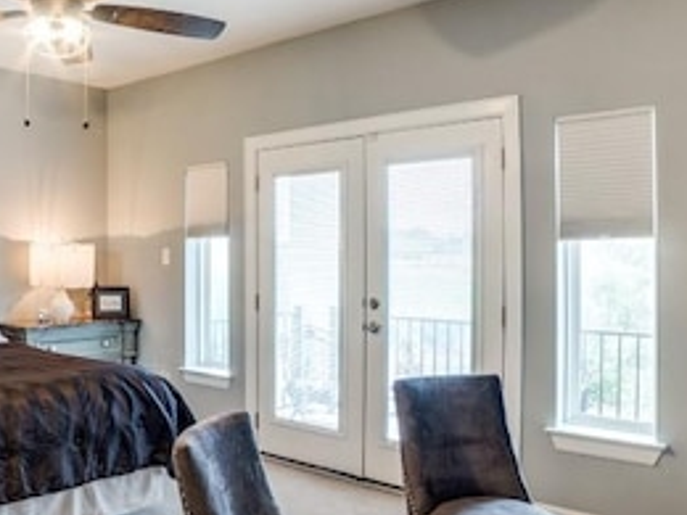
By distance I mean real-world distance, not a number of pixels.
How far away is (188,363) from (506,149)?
2.62 m

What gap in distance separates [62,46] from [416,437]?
78.4 inches

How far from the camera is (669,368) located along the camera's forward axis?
3464 mm

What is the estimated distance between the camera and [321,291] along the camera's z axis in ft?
14.7

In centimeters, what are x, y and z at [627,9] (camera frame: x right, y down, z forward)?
(117, -109, 355)

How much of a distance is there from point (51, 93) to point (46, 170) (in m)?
0.60

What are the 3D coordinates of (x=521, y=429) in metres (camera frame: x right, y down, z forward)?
(0.80, 0.83, 3.81)

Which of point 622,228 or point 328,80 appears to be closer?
point 622,228

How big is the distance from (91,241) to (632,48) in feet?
12.6

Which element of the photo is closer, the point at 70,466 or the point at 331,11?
the point at 70,466

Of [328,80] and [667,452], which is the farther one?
[328,80]

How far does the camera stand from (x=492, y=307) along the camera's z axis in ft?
12.7

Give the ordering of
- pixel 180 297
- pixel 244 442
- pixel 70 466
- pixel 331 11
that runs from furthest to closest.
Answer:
1. pixel 180 297
2. pixel 331 11
3. pixel 70 466
4. pixel 244 442

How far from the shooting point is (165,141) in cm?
522

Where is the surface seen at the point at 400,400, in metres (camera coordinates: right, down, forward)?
(0.17, 0.52, 2.72)

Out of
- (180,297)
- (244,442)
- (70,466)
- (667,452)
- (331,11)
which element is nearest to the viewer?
(244,442)

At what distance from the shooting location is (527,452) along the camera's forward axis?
3792 mm

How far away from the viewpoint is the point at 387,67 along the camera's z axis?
13.9ft

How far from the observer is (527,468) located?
12.4 ft

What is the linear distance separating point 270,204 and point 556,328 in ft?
6.13

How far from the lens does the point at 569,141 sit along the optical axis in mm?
3677

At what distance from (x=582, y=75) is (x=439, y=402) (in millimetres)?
1764

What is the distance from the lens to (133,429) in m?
3.20
